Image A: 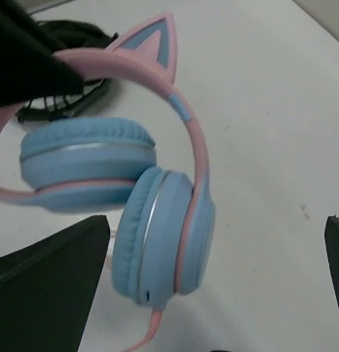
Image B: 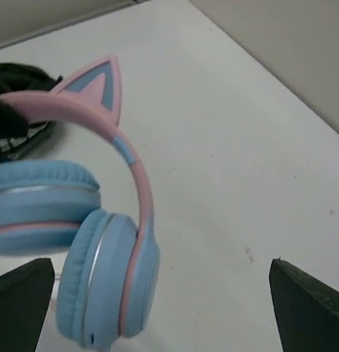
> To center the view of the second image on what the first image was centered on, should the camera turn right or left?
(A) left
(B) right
A
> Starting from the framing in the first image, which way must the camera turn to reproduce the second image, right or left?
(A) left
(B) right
B
